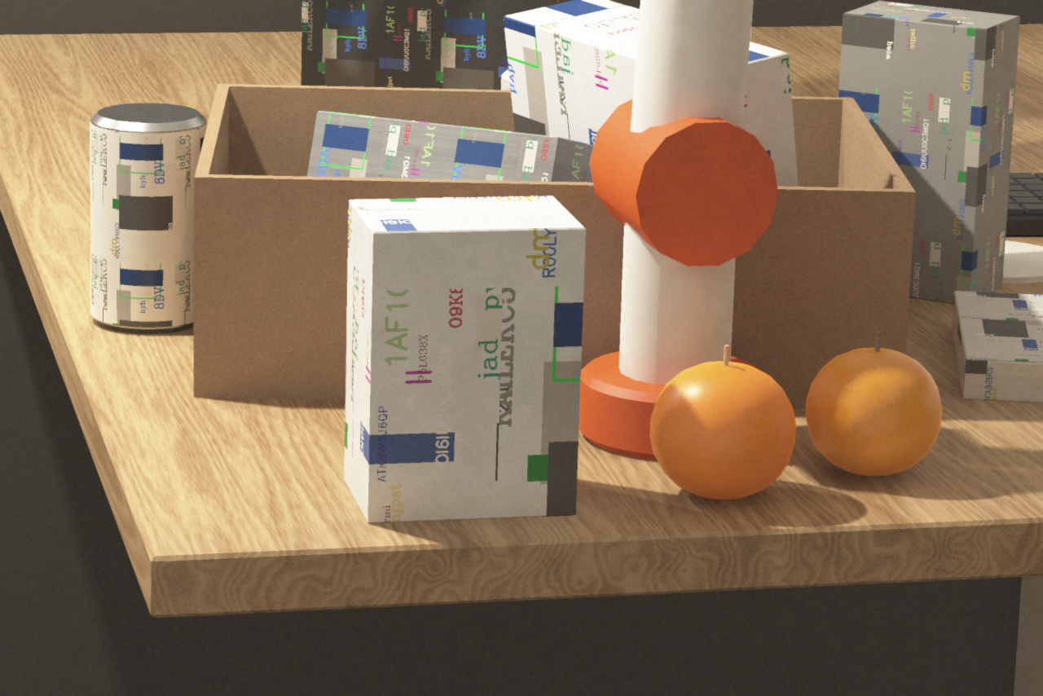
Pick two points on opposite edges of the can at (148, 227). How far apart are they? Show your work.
Real span ≈ 13.2 cm
Edges: (148, 103), (148, 333)
Span in the image = 333 - 103 = 230 px
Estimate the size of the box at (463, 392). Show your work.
Real span ≈ 15.5 cm
Edges: (462, 519), (467, 197)
Span in the image = √((467 - 462)² + (519 - 197)²) = 322 px
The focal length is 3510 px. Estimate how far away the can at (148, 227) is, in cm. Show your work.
Distance from the camera = focal length × real span / span in the image = 3510 × 13.2 / 230 = 201.4 cm
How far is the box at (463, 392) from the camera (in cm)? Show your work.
Distance from the camera = focal length × real span / span in the image = 3510 × 15.5 / 322 = 169.0 cm
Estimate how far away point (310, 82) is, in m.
2.435
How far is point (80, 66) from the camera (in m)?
2.778
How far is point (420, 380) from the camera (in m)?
1.656
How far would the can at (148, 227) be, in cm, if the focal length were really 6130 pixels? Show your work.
Distance from the camera = focal length × real span / span in the image = 6130 × 13.2 / 230 = 351.8 cm
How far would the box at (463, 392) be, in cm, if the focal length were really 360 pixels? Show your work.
Distance from the camera = focal length × real span / span in the image = 360 × 15.5 / 322 = 17.3 cm
